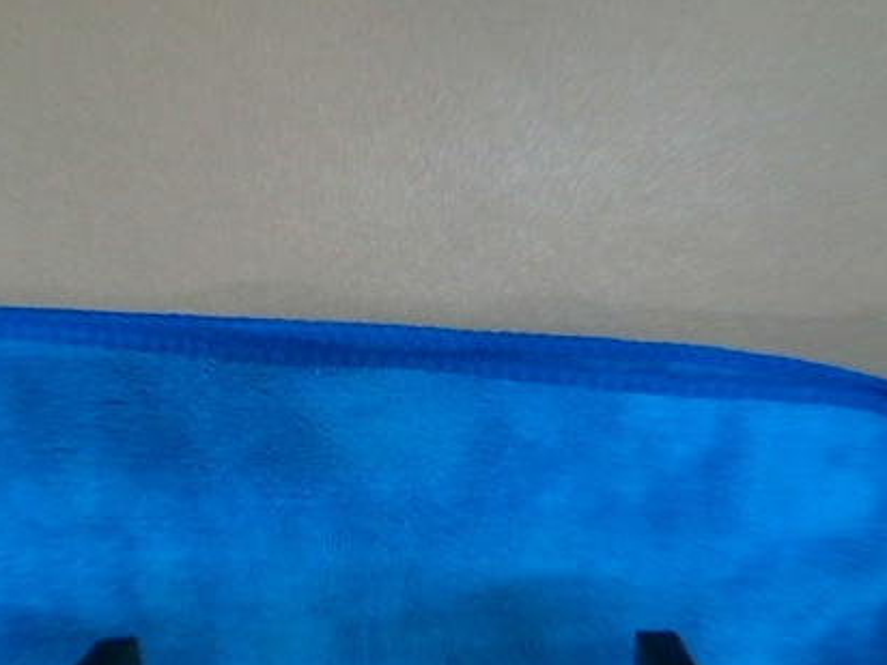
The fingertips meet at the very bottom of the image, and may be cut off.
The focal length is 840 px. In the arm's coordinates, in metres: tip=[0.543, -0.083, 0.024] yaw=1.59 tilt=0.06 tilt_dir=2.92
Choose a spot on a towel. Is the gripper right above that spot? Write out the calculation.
Towel: pixel (384, 549)
Spot straight below the gripper: (394, 608)
Error right in the image ~ -0.002 m
Error up in the image ~ 0.013 m
Image right, in the arm's axes = (cos(yaw), sin(yaw)) = (cos(1.59), sin(1.59)) = (-0.019, 1.000)
Image up, in the arm's axes = (-sin(yaw), cos(yaw)) = (-1.000, -0.019)
Move = error right * image right + error up * image up = -0.002 * (-0.019, 1.000) + 0.013 * (-1.000, -0.019) = (-0.013, -0.002) m
New position = tip + move = (0.543, -0.083) + (-0.013, -0.002) = (0.530, -0.085) m
Length of the move = sqrt((-0.013)**2 + (-0.002)**2) = 0.013 m
Lined up (within 0.02 m)? 0.013 < 0.02, so yes
